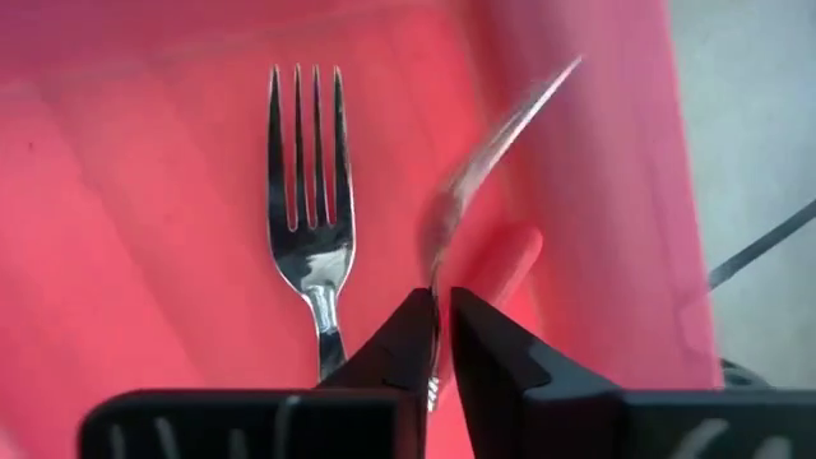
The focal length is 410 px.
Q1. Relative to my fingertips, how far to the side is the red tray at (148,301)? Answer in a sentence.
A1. The left/right gap between the gripper fingers and the red tray at (148,301) measures 0.086 m left.

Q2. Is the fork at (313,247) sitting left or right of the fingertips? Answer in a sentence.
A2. Relative to the end effector, the fork at (313,247) falls on the left.

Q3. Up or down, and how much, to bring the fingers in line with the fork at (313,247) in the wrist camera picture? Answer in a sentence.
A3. For the arm to point straight at the fork at (313,247), its up/down shift in the gripper's own frame is 0.006 m up.

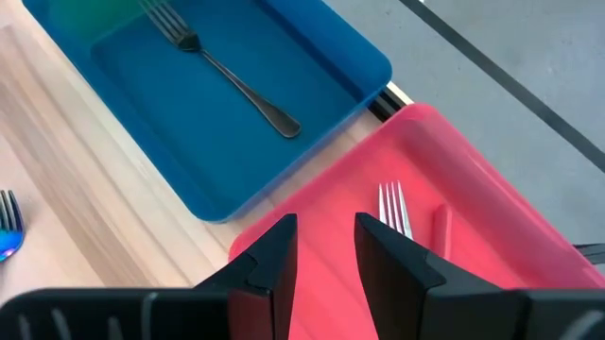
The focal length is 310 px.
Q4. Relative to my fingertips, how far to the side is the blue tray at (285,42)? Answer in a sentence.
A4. The left/right gap between the gripper fingers and the blue tray at (285,42) measures 0.027 m left.

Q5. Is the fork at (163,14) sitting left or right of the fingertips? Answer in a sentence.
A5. Relative to the end effector, the fork at (163,14) falls on the left.

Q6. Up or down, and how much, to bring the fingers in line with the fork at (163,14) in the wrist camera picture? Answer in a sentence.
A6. For the arm to point straight at the fork at (163,14), its up/down shift in the gripper's own frame is 0.098 m up.

